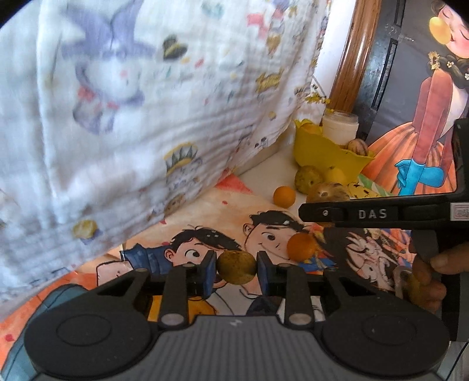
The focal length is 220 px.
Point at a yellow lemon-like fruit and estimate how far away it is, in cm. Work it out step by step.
Pixel: (236, 268)
Edges: (235, 284), (237, 250)
Size in pixels = sqrt((237 - 235)**2 + (284 - 250)**2) = 34 px
Real size ~ 2.3 cm
Depth = focal length * real size / size in pixels = 220 * 2.3 / 34 = 14.9 cm
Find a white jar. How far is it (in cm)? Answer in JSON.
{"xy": [339, 124], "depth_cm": 38.8}
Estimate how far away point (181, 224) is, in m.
0.227
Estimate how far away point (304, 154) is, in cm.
43.9
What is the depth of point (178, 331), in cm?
5.3
